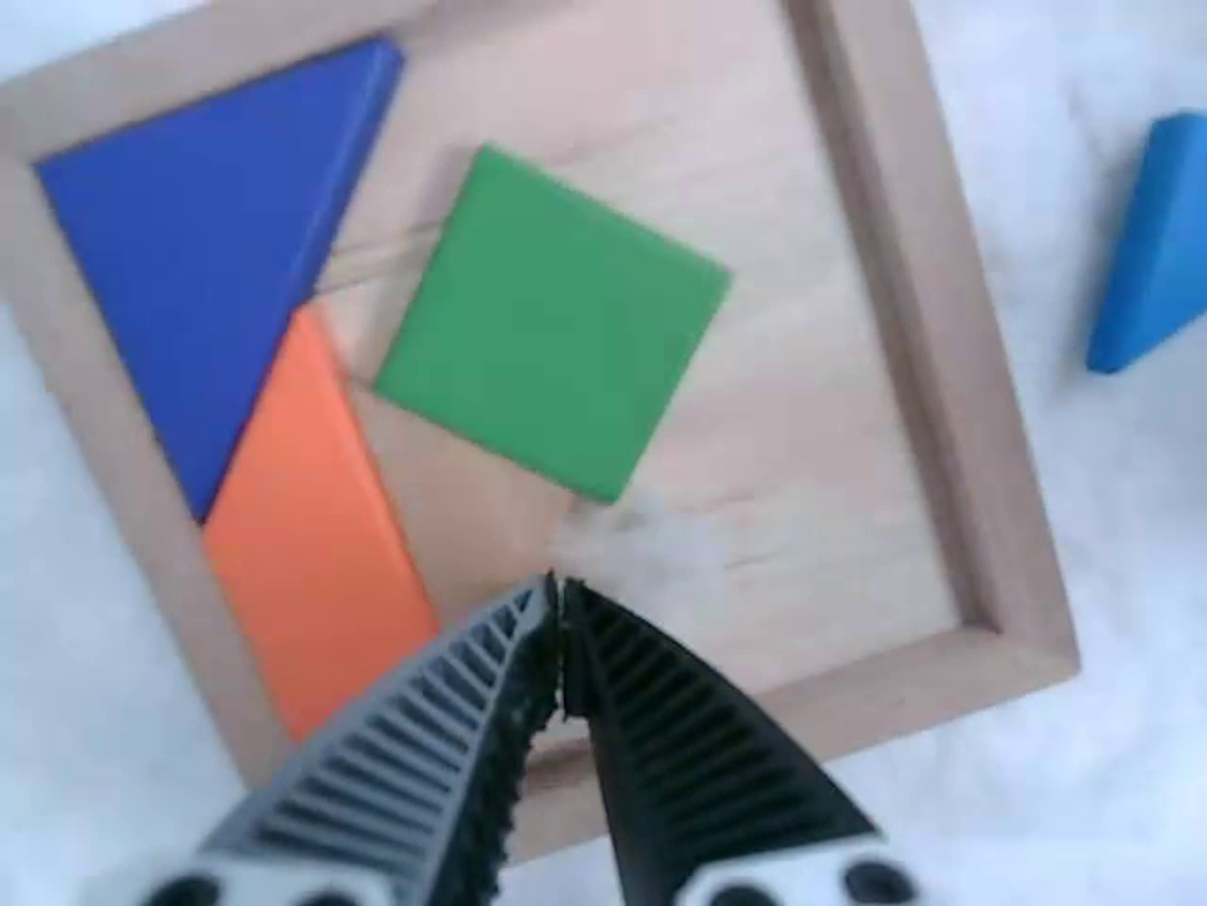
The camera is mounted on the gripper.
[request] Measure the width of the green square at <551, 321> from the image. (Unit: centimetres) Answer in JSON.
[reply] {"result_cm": 3.8}
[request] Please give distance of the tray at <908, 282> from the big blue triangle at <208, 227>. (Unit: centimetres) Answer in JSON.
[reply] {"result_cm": 9.4}
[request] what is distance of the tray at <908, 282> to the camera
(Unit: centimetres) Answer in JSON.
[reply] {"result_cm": 11.6}
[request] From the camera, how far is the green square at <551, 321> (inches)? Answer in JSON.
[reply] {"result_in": 4.6}
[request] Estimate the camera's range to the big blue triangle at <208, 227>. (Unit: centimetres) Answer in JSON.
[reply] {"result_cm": 11.4}
